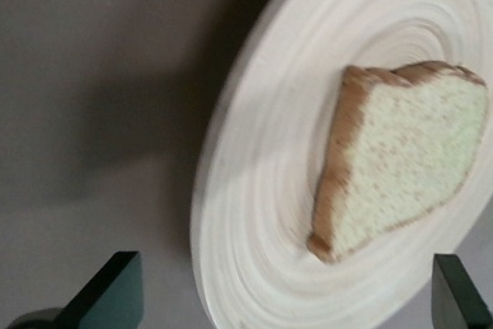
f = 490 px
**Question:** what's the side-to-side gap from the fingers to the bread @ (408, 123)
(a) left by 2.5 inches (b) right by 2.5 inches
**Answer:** b

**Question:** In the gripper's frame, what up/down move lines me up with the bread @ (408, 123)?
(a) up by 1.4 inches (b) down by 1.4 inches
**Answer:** a

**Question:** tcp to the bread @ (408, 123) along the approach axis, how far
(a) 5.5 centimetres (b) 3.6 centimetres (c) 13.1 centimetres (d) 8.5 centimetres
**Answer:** c

